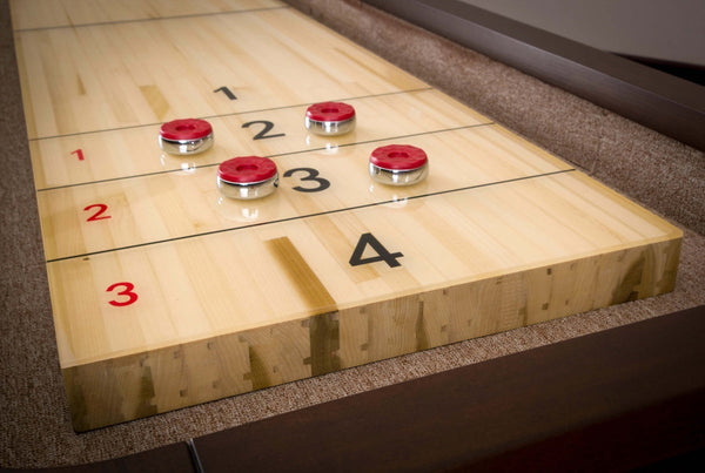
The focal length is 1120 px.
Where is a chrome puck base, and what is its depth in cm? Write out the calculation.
Position in the image: (248, 188)
Edge pixels: (220, 190), (277, 186)
Span in the image = sqrt((277 - 220)**2 + (190 - 186)**2) = 57 px
Physical span ~ 5.4 cm
Distance = focal length * physical span / span in the image = 1120 * 5.4 / 57 = 106.1 cm
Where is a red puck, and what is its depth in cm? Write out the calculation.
Position in the image: (247, 170)
Edge pixels: (217, 171), (275, 168)
Span in the image = sqrt((275 - 217)**2 + (171 - 168)**2) = 58 px
Physical span ~ 5.5 cm
Distance = focal length * physical span / span in the image = 1120 * 5.5 / 58 = 106.2 cm
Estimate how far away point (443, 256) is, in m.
0.961
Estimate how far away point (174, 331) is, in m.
0.864
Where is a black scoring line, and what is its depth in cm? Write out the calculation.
Position in the image: (304, 215)
Edge pixels: (46, 262), (572, 168)
Span in the image = sqrt((572 - 46)**2 + (262 - 168)**2) = 534 px
Physical span ~ 49.0 cm
Distance = focal length * physical span / span in the image = 1120 * 49.0 / 534 = 102.8 cm
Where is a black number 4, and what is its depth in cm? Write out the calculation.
Position in the image: (377, 249)
Edge pixels: (355, 248), (400, 257)
Span in the image = sqrt((400 - 355)**2 + (257 - 248)**2) = 46 px
Physical span ~ 3.9 cm
Distance = focal length * physical span / span in the image = 1120 * 3.9 / 46 = 95.0 cm
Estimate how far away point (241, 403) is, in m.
0.876
